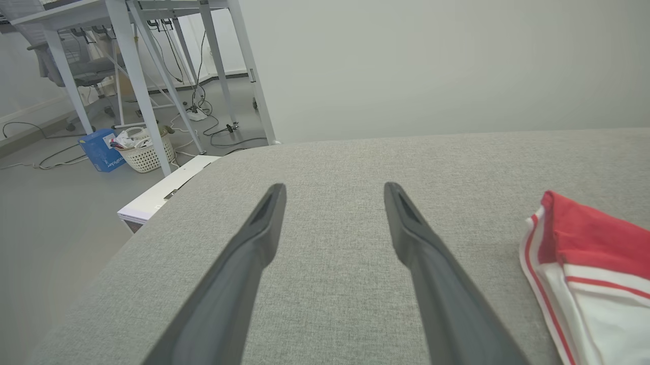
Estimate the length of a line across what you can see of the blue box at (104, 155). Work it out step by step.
Physical size ≈ 21.9 cm
Endpoints: (94, 132), (111, 170)
Size in the image = √((111 - 94)² + (170 - 132)²) = 42 px
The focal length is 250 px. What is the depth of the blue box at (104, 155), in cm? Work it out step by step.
Depth = focal length · physical size / size in the image = 250 · 21.9 / 42 = 130.4 cm
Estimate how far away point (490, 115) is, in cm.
59.0
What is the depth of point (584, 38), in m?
0.465
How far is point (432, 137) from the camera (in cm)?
41.7
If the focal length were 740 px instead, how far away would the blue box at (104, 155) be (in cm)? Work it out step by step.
Depth = focal length · physical size / size in the image = 740 · 21.9 / 42 = 385.9 cm
